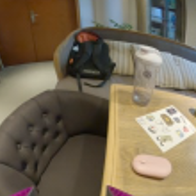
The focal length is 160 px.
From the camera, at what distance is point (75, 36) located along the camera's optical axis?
1469 mm

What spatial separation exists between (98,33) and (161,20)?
1.497m

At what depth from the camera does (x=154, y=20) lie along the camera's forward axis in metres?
2.260

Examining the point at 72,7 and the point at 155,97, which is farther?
the point at 72,7

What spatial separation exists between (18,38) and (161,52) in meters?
2.676

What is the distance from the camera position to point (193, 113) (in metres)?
0.567

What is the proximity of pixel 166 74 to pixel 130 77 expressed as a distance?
1.051 feet

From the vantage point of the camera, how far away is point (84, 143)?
2.445 ft

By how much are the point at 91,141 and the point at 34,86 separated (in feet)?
5.698

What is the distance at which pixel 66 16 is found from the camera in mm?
2661

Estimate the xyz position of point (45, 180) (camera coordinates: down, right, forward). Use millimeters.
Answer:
(342, -212, 557)

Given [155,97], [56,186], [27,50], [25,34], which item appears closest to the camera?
[56,186]

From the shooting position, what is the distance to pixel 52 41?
9.502 feet

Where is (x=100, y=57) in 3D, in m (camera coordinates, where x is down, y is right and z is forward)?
(-0.342, 0.033, 1.297)

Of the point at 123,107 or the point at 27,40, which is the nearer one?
the point at 123,107

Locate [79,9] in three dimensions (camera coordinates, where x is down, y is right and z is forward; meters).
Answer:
(-1.643, -0.243, 2.512)

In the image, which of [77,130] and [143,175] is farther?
[77,130]

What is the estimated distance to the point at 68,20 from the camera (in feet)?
8.871

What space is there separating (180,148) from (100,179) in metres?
0.353

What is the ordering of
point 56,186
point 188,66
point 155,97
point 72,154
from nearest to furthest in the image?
point 56,186 → point 155,97 → point 72,154 → point 188,66

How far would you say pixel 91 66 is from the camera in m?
1.233

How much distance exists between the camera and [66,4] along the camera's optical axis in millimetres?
2527

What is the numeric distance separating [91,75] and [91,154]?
66.8 centimetres
